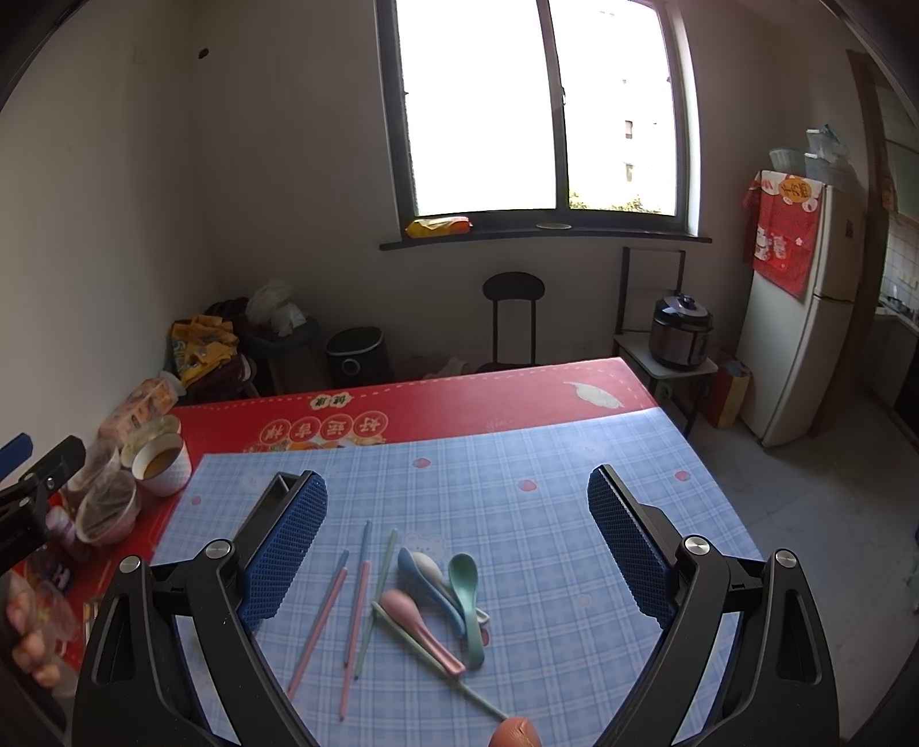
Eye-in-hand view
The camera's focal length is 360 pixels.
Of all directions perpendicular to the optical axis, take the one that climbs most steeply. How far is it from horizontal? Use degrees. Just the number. 59
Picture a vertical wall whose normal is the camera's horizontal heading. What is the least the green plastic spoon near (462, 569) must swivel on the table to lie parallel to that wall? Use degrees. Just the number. 81
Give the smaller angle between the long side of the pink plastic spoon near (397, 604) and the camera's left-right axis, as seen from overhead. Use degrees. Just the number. 46
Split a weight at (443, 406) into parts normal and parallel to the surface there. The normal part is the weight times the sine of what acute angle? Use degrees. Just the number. 90
